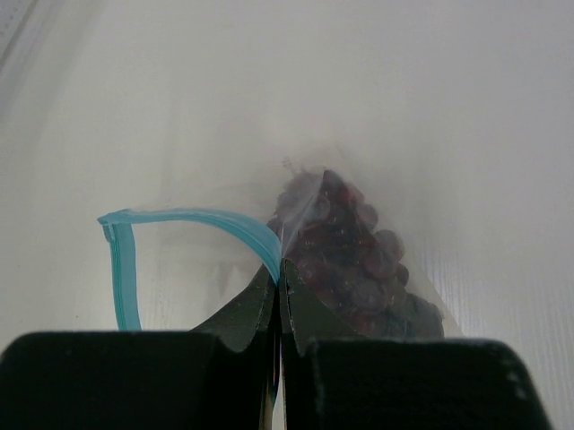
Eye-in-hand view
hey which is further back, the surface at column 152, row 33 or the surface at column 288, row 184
The surface at column 152, row 33.

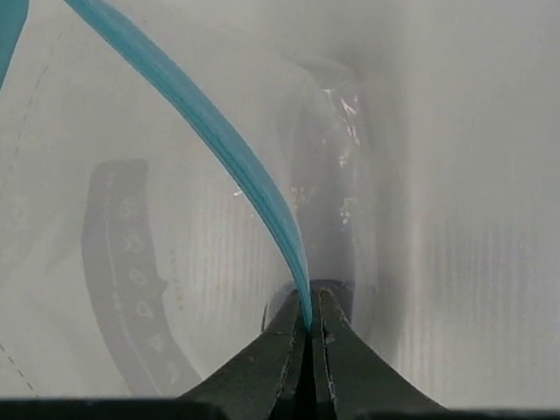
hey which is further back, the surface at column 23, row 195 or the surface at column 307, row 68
The surface at column 23, row 195.

